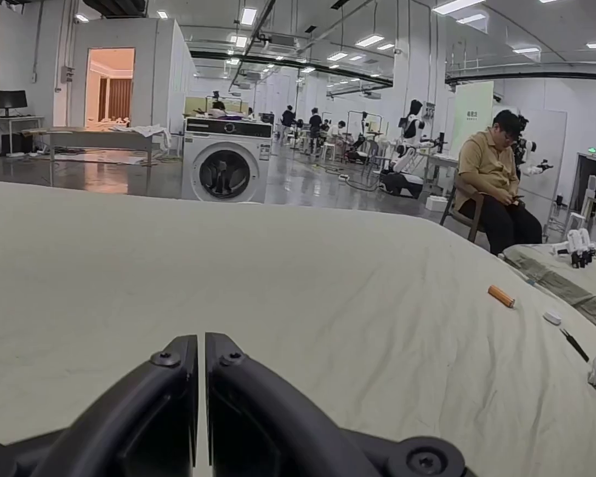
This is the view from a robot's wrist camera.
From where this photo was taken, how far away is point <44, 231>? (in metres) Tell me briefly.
Depth: 0.53 m.
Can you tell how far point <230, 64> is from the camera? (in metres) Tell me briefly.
Roughly 6.93 m from the viewpoint.
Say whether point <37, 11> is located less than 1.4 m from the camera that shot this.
No.
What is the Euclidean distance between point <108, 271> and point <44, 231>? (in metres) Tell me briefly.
Estimated: 0.25 m.
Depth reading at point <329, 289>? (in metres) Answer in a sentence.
It's roughly 0.57 m from the lens.
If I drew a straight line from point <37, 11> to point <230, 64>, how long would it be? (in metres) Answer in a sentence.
It's about 4.84 m.
